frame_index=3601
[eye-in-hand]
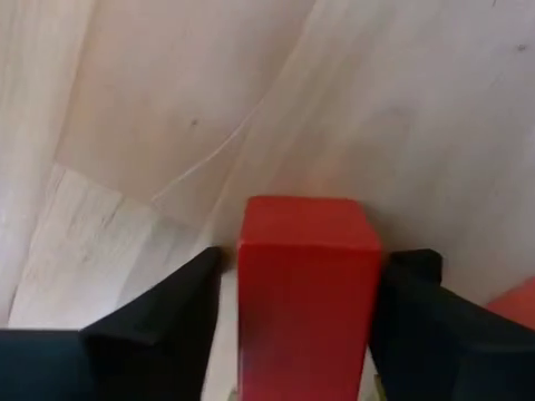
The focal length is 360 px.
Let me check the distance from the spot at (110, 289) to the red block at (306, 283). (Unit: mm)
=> ~67mm
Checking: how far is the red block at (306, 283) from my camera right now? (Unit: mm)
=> ~77mm
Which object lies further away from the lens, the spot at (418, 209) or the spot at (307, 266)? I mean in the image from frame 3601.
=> the spot at (418, 209)
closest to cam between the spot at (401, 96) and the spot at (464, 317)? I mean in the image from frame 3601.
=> the spot at (464, 317)
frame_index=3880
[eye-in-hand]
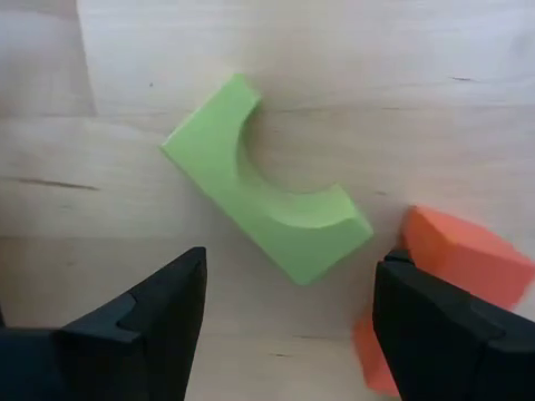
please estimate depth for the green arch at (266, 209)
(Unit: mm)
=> ~102mm
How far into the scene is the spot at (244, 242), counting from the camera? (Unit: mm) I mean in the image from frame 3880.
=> ~138mm
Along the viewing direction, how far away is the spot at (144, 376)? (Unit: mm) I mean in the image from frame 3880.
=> ~59mm
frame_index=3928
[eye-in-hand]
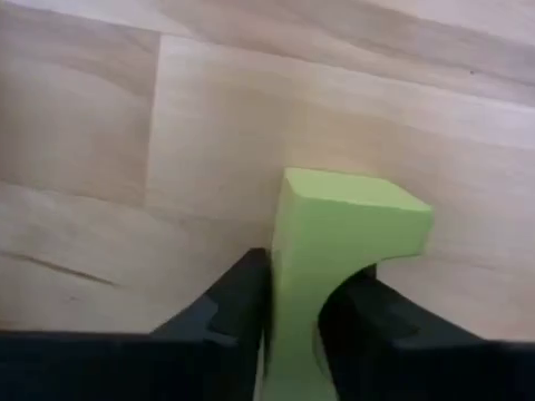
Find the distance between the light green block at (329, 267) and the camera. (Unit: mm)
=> ~73mm
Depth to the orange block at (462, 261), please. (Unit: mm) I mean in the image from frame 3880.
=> ~108mm
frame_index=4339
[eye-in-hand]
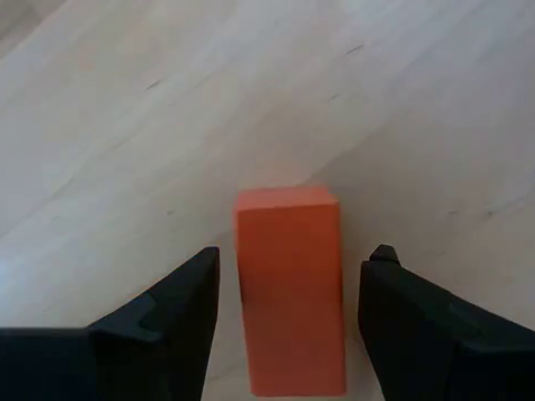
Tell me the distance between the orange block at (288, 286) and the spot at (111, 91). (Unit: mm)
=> ~86mm
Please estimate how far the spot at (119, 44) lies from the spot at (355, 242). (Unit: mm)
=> ~105mm
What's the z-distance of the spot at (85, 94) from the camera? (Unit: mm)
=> ~118mm
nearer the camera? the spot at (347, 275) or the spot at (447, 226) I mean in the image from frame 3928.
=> the spot at (347, 275)
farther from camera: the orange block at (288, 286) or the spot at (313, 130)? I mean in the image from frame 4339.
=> the spot at (313, 130)
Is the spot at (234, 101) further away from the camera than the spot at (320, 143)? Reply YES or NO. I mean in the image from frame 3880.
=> NO
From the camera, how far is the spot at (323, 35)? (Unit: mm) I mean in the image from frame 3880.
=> ~114mm
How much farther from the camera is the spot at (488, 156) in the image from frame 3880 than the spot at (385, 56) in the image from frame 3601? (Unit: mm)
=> 43mm
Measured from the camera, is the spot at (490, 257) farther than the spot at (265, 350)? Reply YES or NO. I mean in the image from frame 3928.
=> YES
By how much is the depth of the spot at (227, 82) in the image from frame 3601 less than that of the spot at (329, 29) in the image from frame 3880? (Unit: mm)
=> 25mm
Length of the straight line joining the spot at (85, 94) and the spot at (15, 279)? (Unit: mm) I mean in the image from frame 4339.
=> ~76mm
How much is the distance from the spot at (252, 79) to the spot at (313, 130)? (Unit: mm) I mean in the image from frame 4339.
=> ~26mm
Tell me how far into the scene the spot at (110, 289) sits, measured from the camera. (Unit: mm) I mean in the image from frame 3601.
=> ~110mm
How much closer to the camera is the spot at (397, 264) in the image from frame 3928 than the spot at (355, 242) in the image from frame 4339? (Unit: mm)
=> 24mm
